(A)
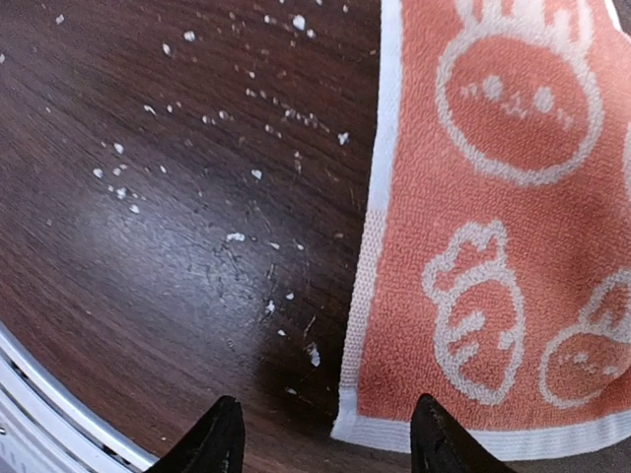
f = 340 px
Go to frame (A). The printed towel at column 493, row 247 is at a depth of ten centimetres.
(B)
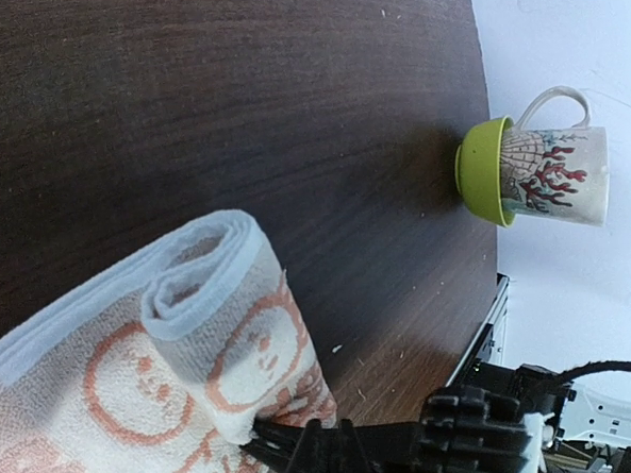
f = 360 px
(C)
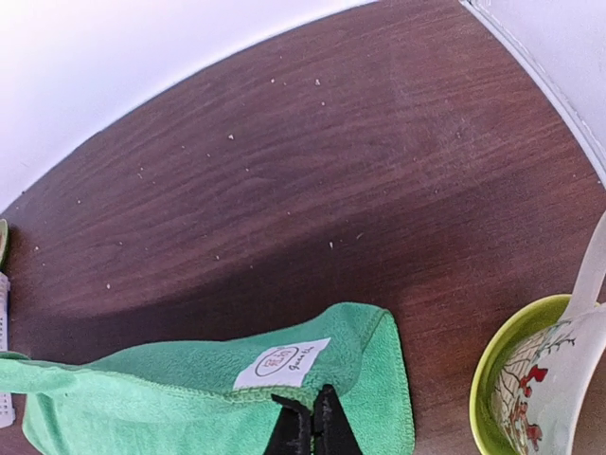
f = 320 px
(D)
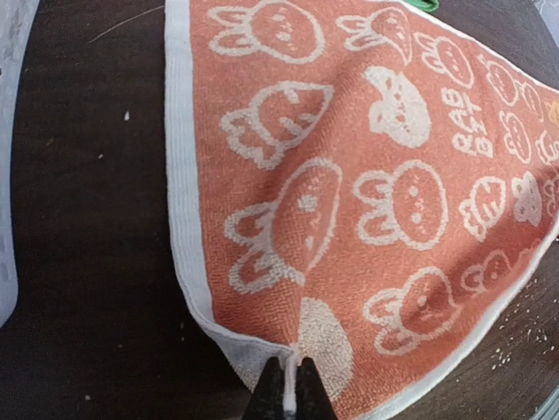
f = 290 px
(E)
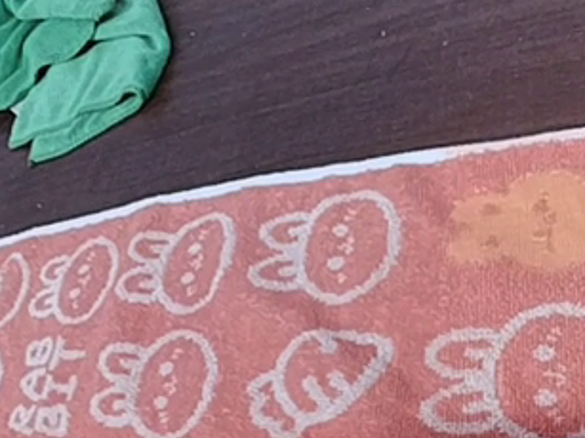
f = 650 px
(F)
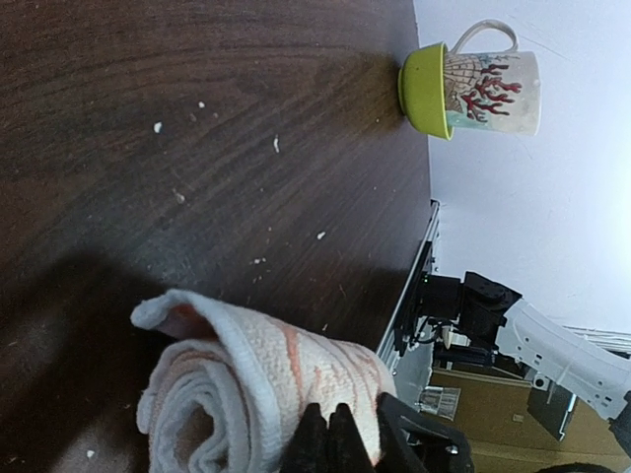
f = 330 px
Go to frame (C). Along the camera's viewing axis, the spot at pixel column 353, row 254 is twenty-five centimetres out.
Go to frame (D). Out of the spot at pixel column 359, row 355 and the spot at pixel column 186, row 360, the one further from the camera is the spot at pixel column 359, row 355.
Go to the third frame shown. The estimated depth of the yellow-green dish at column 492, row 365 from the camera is fifteen centimetres.
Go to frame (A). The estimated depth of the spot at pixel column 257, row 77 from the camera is ten centimetres.
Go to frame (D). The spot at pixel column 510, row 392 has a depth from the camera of seventeen centimetres.
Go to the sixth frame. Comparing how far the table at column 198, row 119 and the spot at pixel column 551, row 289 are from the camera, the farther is the spot at pixel column 551, row 289.
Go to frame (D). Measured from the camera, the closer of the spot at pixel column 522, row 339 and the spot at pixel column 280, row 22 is the spot at pixel column 280, row 22.
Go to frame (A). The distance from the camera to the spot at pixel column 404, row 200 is ten centimetres.
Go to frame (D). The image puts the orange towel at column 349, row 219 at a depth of fourteen centimetres.
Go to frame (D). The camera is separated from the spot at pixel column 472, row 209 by seventeen centimetres.
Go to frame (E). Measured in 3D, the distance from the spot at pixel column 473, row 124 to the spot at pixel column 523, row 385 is twelve centimetres.
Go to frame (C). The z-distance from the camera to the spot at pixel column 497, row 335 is fifteen centimetres.
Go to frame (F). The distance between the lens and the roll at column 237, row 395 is seven centimetres.
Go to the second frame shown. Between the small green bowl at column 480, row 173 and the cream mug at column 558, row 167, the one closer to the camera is the cream mug.
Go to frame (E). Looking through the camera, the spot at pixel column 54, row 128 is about forty-three centimetres away.
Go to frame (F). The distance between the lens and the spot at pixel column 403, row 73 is thirty-one centimetres.
